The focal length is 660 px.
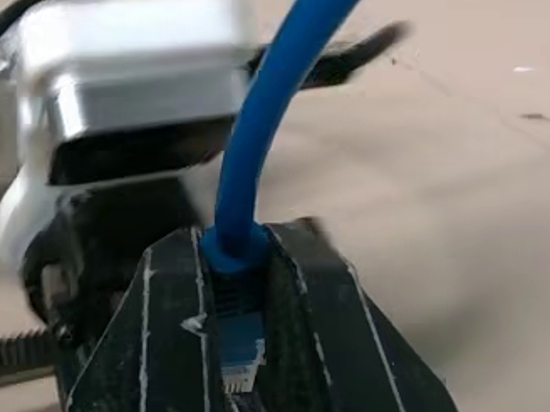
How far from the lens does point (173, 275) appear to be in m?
0.08

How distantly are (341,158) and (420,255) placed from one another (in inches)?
2.53

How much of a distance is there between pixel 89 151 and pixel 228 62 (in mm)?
33

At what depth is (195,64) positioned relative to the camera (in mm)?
129

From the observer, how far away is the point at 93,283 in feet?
0.47

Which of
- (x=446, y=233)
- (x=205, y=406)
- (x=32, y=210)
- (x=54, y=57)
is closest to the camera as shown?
(x=205, y=406)

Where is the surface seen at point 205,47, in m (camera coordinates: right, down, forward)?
(-0.014, -0.031, 0.128)

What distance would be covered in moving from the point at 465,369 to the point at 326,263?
13.5 centimetres

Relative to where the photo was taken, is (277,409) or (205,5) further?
(205,5)

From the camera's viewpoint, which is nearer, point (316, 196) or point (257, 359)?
point (257, 359)

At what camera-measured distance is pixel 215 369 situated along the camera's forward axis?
0.215 ft

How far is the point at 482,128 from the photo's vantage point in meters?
0.31

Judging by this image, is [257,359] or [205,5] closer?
[257,359]

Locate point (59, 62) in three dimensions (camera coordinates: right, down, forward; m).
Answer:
(-0.041, -0.027, 0.120)

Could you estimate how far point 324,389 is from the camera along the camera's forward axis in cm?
6.6

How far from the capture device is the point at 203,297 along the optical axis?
75mm

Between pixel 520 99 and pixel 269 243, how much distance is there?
0.900 feet

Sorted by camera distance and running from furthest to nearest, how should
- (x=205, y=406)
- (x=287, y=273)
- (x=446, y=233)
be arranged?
(x=446, y=233), (x=287, y=273), (x=205, y=406)

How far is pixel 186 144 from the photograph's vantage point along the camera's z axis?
5.55 inches

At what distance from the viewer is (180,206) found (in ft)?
0.50

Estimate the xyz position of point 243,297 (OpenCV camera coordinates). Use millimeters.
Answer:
(-4, 13, 93)

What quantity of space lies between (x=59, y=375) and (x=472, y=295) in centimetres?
13.4

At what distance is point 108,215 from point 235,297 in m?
0.07
